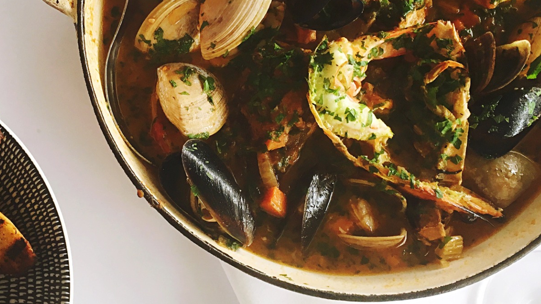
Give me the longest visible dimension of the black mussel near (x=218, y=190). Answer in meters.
0.067 metres
